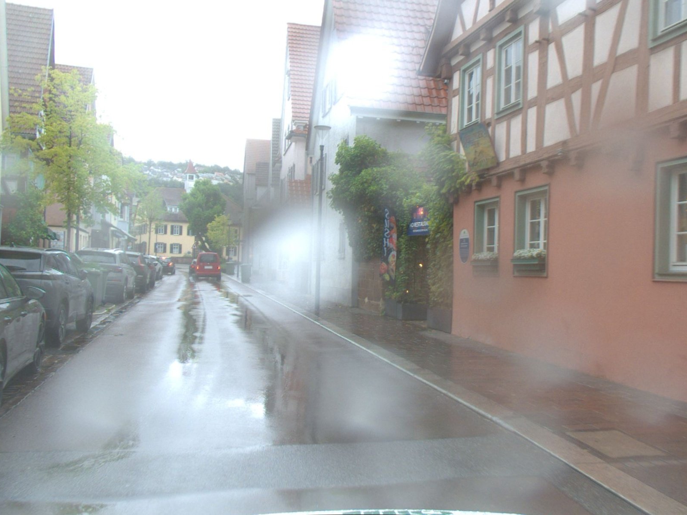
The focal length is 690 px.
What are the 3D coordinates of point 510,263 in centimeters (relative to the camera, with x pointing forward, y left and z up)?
(1145, -278, -9)

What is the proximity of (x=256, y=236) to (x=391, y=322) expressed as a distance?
53.5 m

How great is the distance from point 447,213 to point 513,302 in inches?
136

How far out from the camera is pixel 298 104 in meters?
37.1

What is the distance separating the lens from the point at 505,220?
11.7m

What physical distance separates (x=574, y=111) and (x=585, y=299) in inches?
97.9

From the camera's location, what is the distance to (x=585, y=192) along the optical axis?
9.45 m

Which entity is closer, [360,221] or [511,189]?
[511,189]

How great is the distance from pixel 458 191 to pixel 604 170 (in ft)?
15.8

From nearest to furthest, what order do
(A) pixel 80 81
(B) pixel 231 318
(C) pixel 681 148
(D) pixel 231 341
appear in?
(C) pixel 681 148 → (D) pixel 231 341 → (B) pixel 231 318 → (A) pixel 80 81

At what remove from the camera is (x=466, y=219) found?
13329 millimetres

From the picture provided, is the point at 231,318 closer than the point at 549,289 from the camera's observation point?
No

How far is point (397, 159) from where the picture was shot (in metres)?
19.3

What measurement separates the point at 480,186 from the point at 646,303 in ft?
16.5

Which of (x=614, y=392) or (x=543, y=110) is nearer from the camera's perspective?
(x=614, y=392)

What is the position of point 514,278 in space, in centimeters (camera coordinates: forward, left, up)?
(1138, -282, -33)

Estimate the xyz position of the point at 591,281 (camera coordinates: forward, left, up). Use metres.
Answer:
(9.23, -3.33, -0.31)

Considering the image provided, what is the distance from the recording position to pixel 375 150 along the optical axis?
18.9 meters

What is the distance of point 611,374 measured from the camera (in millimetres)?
8704

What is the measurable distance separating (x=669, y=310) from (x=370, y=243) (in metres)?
11.4

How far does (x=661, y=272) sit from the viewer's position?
25.9 ft

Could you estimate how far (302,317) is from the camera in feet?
58.2

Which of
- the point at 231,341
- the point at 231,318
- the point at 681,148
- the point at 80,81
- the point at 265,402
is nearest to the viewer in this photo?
the point at 265,402
